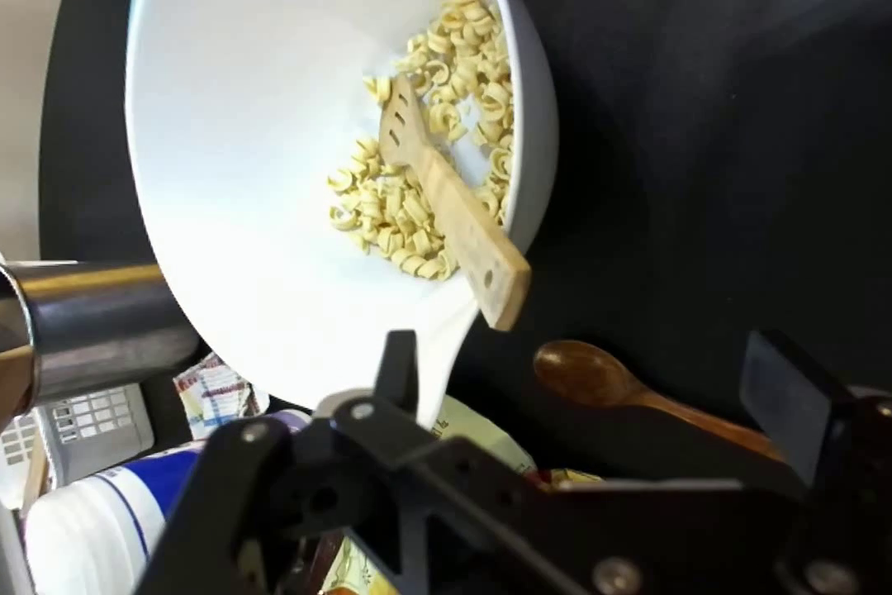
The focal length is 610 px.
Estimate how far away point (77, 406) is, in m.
0.67
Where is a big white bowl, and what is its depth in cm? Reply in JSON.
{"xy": [253, 110], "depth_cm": 41.6}
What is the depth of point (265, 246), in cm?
42.0
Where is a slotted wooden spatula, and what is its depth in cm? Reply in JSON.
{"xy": [488, 257], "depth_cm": 22.6}
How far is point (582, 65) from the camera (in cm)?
37.3
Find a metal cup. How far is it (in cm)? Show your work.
Position in the image: (95, 312)
Edge pixels: (70, 263), (98, 389)
Apparent size = √((98 − 70)² + (389 − 263)²) = 129 px
Real size ≈ 12.7 cm
Distance from the camera = focal length × real size / apparent size = 610 × 12.7 / 129 = 60.1 cm
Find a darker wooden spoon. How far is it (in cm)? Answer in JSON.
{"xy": [580, 370], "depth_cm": 37.7}
